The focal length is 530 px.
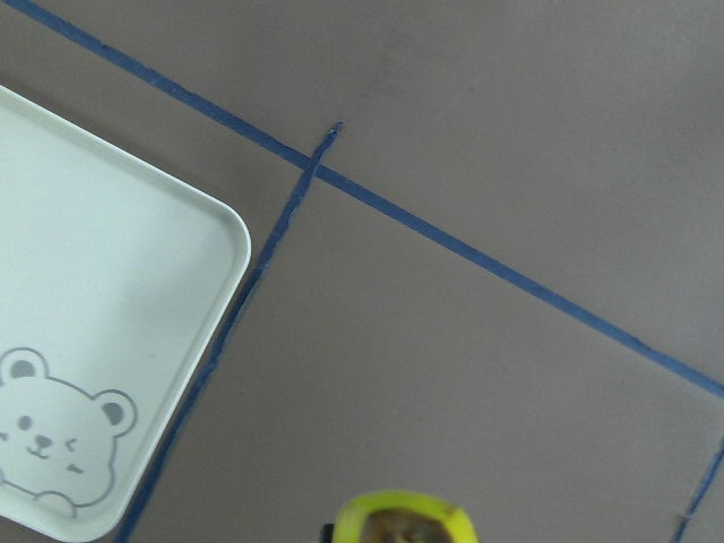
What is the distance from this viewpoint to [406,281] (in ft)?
1.309

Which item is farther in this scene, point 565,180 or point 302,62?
point 565,180

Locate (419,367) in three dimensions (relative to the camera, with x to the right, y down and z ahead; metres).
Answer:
(0.043, 0.071, 0.403)

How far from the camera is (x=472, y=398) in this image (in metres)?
0.409

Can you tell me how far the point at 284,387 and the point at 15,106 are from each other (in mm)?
272

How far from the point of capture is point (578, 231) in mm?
411

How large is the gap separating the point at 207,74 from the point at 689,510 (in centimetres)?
51.4

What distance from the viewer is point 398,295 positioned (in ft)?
1.308

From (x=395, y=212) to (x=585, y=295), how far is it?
6.48 inches

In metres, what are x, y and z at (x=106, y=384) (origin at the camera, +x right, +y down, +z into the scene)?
(-0.184, 0.079, 0.378)

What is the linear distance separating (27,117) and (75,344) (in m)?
0.162

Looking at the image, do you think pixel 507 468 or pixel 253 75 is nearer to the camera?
pixel 253 75

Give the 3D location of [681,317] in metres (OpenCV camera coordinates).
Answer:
(0.257, 0.035, 0.424)

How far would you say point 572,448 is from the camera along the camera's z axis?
41.9 centimetres

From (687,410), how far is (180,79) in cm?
47.0

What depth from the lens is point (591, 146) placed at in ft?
1.339

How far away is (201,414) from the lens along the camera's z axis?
388 mm

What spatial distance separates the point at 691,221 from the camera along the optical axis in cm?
42.0

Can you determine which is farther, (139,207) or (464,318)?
(464,318)

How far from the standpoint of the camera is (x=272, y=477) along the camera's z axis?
0.396 meters

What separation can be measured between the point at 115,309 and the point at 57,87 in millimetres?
160
